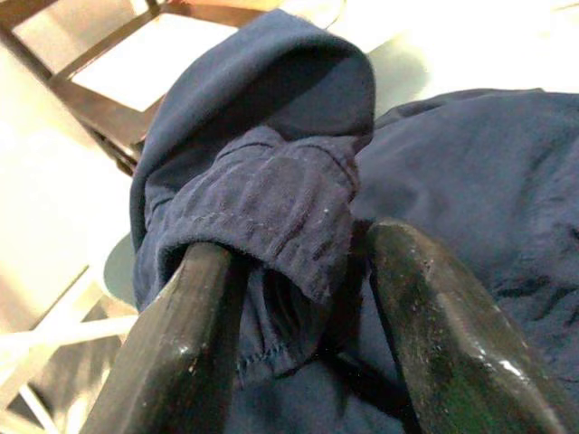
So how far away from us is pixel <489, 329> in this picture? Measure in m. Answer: The camera is 0.061 meters from pixel <489, 329>.
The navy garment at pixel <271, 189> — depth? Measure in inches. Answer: Roughly 3.4 inches from the viewpoint.
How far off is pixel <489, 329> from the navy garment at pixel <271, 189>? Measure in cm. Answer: 5.1 centimeters or so.
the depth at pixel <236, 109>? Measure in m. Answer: Pixel <236, 109> sits about 0.137 meters away.
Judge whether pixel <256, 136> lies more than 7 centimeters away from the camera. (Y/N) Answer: Y
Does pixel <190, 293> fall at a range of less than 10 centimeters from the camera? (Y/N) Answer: Y
